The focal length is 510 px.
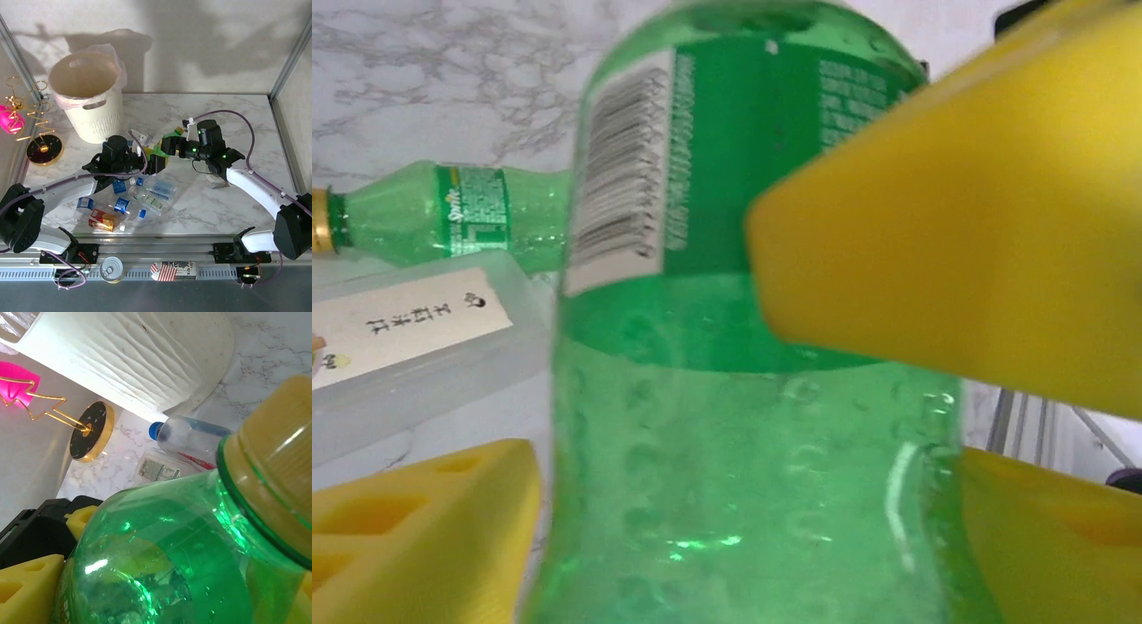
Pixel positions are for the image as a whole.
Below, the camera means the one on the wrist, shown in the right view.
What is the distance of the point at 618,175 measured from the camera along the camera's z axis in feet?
0.23

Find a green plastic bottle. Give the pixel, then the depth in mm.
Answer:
[740, 430], 61 mm

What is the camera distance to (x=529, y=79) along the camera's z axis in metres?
0.41

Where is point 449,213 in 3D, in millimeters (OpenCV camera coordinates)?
(-132, -46, 241)

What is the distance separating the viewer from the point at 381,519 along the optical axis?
0.07 m

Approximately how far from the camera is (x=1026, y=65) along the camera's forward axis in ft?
0.13

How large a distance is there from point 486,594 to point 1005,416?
562mm

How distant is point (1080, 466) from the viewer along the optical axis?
0.57m

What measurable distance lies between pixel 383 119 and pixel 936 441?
0.37 metres

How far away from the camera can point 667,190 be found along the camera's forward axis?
63 millimetres

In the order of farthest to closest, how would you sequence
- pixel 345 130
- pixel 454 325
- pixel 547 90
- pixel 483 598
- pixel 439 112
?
1. pixel 547 90
2. pixel 439 112
3. pixel 345 130
4. pixel 454 325
5. pixel 483 598

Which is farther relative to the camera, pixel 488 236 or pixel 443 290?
pixel 488 236

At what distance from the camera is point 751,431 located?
6.1 centimetres

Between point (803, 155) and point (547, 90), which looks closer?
point (803, 155)

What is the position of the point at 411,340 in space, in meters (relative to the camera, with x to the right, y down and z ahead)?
(-0.123, 0.012, 0.197)

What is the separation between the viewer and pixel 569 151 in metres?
0.39

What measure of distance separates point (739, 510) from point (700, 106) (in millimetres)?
51

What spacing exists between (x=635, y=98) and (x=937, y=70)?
59.4 centimetres
